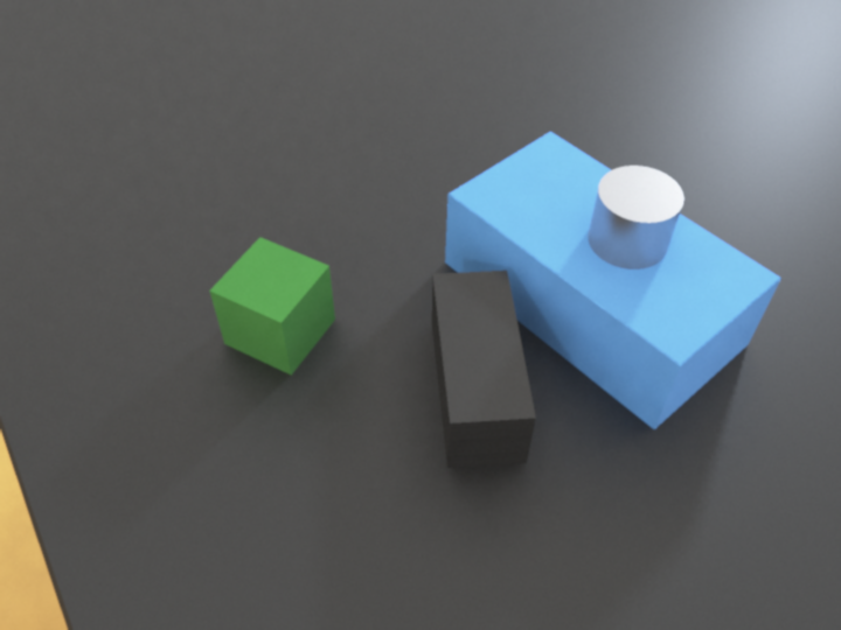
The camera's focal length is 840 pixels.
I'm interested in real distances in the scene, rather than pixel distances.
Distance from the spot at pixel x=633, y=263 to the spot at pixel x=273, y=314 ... 15 centimeters
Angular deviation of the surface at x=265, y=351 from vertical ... 0 degrees
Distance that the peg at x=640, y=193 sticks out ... 3 centimeters
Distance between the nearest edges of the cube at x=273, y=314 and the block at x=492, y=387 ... 4 centimeters
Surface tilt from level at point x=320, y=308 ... 90 degrees
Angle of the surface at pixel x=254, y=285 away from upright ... 90 degrees
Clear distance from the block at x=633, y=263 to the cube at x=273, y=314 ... 6 centimeters
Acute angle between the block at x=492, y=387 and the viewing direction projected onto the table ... 5 degrees
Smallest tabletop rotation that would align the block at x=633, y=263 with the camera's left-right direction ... 48 degrees
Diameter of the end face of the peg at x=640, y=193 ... 3 centimeters
